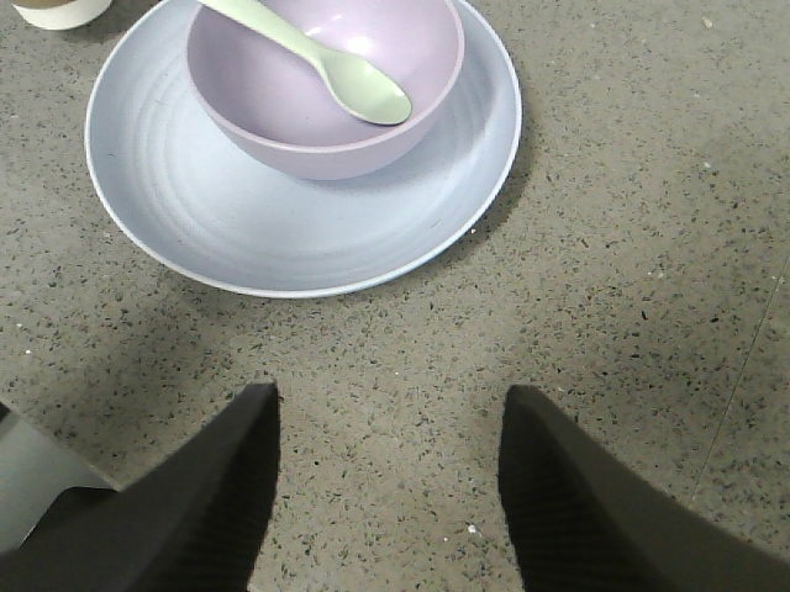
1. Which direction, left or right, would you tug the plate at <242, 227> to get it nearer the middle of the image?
Right
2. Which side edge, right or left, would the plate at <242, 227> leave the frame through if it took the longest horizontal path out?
Right
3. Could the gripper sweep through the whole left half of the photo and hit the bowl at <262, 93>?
Yes
